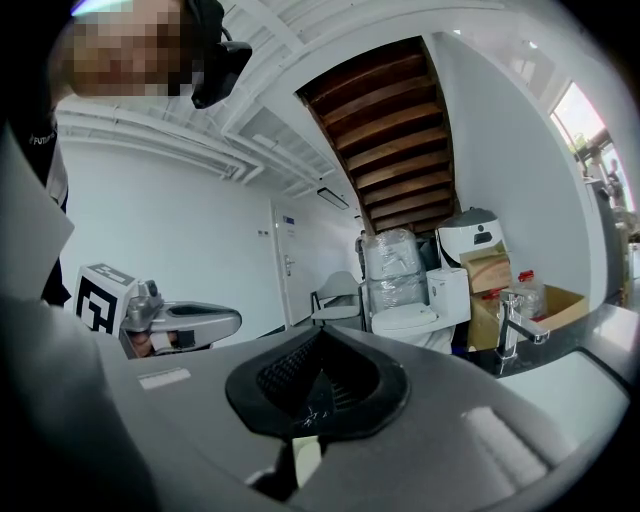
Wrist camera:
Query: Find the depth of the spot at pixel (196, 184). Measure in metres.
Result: About 1.45m.
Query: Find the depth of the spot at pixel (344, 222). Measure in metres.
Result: About 4.59m.
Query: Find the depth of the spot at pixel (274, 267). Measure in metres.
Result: About 2.27m.
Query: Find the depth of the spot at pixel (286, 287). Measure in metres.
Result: About 2.35m.
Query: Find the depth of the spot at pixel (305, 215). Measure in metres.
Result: About 3.11m.
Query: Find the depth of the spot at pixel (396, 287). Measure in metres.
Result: About 1.28m.
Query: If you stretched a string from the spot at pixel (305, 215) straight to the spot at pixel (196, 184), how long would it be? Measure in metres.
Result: About 2.04m.
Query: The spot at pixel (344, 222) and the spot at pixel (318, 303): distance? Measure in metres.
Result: About 3.45m.
